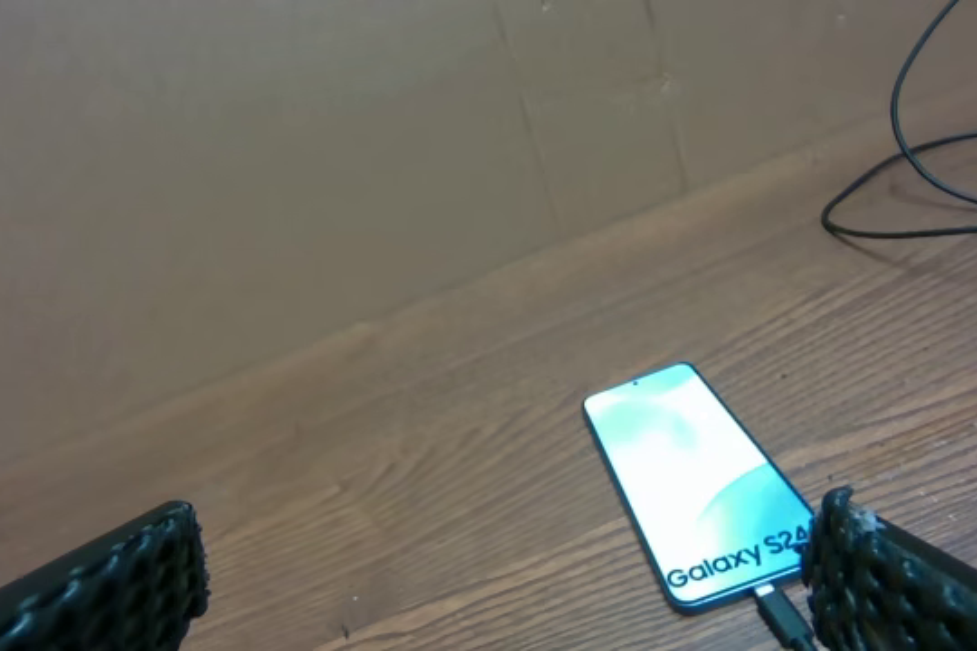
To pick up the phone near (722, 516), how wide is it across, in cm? Roughly 7 centimeters
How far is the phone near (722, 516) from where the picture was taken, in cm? Roughly 28 centimeters
